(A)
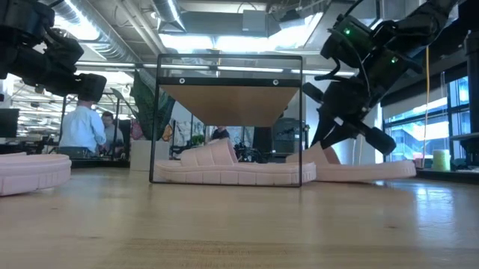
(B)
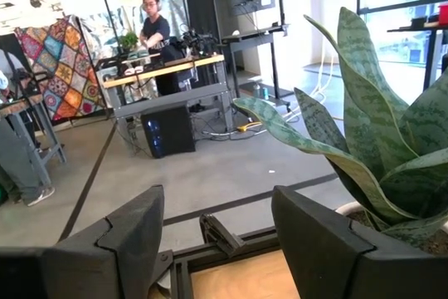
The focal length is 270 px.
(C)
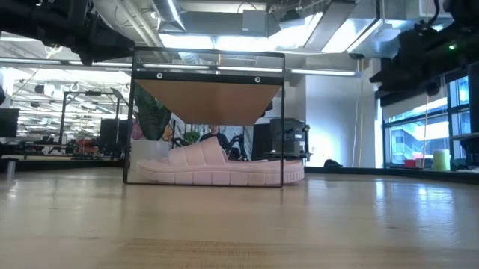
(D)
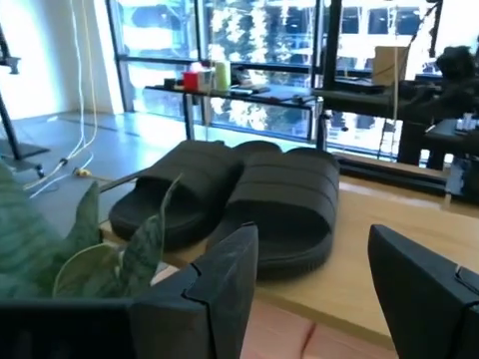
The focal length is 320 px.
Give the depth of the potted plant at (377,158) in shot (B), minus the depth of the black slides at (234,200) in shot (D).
-87 millimetres
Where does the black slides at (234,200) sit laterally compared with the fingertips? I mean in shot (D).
left 55 millimetres
